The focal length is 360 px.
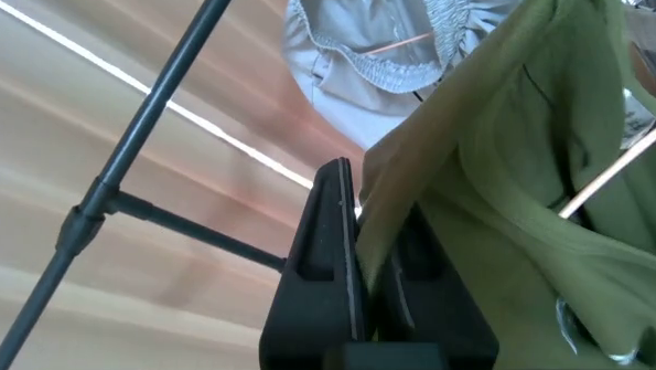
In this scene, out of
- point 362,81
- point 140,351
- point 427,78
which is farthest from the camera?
point 140,351

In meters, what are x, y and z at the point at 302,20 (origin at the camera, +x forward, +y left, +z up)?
(0.522, 0.037, 0.240)

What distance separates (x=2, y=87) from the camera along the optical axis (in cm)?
49.1

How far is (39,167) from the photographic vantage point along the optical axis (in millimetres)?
535

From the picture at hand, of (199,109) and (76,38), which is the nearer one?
(76,38)

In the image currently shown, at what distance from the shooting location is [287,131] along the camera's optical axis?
75.6cm

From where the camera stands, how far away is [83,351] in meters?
0.71

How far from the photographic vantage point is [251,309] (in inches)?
34.87

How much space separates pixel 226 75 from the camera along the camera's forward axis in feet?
2.11

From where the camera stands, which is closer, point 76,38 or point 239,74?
point 76,38

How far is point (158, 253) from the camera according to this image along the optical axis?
2.317 feet

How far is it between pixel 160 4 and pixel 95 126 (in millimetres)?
214

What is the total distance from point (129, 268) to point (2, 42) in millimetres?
417

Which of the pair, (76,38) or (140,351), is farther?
(140,351)

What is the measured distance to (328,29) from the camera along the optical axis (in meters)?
0.52

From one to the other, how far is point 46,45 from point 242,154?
339 millimetres

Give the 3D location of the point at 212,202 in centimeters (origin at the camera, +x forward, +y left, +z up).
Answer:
(72.1, 23.3, -3.5)

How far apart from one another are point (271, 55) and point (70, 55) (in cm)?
31.4

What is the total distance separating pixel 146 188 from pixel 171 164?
0.06 meters

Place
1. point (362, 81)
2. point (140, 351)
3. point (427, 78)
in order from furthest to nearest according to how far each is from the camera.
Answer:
1. point (140, 351)
2. point (362, 81)
3. point (427, 78)

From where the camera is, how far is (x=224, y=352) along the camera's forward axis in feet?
2.94

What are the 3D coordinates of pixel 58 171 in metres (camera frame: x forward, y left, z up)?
(0.549, 0.416, 0.021)

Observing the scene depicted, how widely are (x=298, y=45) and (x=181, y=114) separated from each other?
0.769 ft
